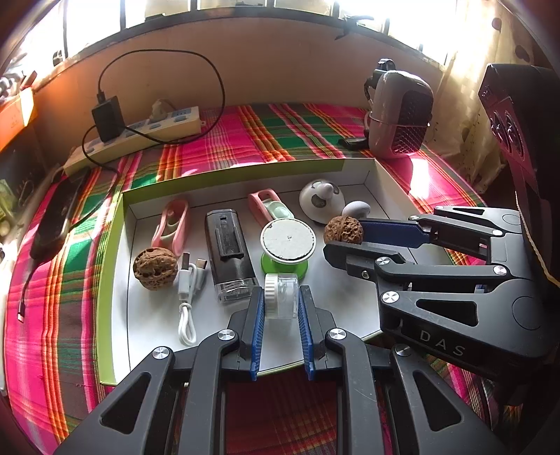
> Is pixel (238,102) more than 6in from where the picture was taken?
yep
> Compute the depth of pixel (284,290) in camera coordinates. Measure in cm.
around 11.2cm
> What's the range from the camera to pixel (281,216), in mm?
around 153mm
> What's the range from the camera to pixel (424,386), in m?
around 0.047m
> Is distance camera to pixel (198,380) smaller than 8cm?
yep
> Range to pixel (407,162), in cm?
around 27.9cm
